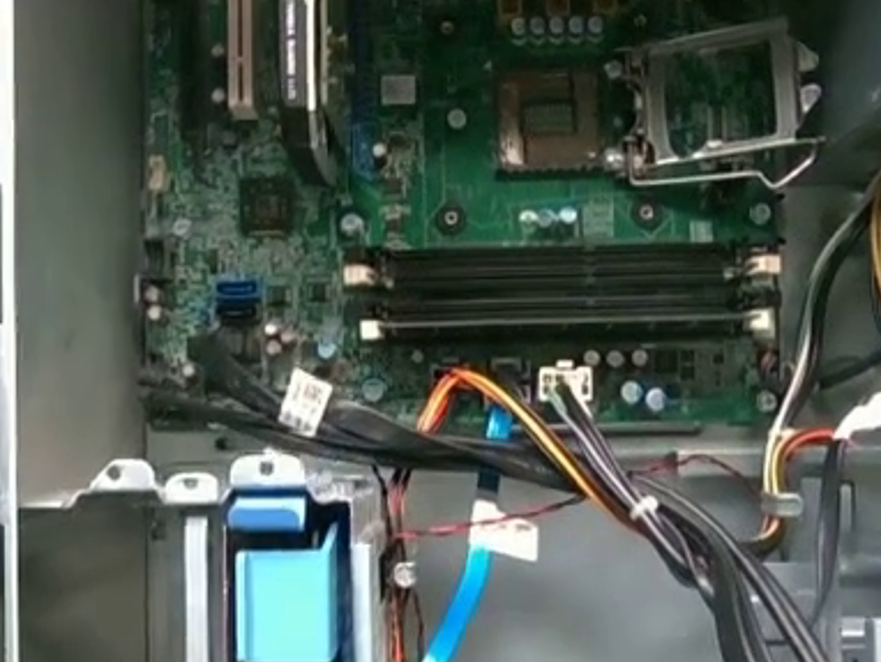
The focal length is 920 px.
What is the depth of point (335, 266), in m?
0.354
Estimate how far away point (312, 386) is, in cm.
27.9
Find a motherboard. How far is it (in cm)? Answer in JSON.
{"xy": [478, 109], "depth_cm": 35.4}
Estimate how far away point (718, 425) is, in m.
0.354
